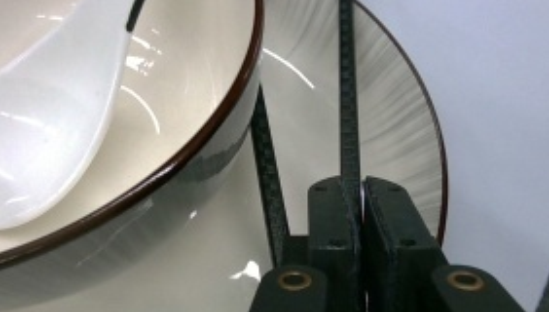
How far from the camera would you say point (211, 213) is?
5.4 inches
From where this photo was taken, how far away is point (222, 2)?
4.2 inches
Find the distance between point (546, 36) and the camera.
7.4 inches
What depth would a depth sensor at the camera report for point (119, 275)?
5.0 inches
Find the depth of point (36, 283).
3.0 inches
